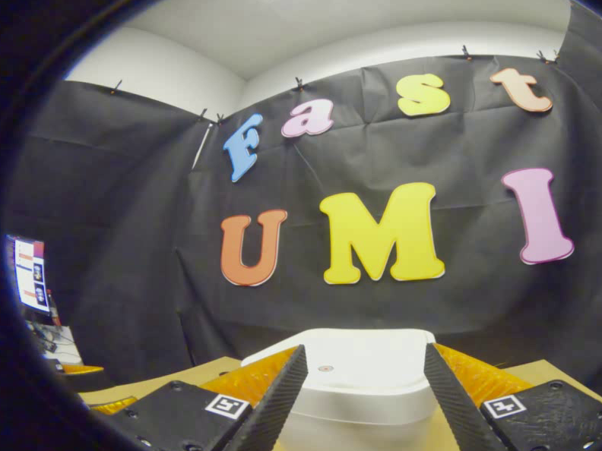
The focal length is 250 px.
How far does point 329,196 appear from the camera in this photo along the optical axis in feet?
2.539

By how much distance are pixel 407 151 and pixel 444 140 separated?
128 mm

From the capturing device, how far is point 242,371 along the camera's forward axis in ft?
0.355

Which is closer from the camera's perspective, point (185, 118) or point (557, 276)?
point (557, 276)

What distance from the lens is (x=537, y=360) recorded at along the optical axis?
0.314 meters

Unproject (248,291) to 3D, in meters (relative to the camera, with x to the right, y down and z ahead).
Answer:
(-0.197, 0.258, 0.832)

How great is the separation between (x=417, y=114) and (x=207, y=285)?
1.088 m

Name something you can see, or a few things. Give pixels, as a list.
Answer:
- bin [358,424]

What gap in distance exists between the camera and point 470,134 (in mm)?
566

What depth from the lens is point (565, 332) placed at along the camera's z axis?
27.8 centimetres

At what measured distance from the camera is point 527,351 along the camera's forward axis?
0.340 m

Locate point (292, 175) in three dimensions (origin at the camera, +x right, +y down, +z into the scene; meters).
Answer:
(-0.039, -0.212, 0.890)

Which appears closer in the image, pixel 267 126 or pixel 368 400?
pixel 368 400

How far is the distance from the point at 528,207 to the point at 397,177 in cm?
39.6

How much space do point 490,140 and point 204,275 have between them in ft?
3.901

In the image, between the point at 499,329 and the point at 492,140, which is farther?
the point at 492,140

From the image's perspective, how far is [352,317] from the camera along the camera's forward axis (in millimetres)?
637

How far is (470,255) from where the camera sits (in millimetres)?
496
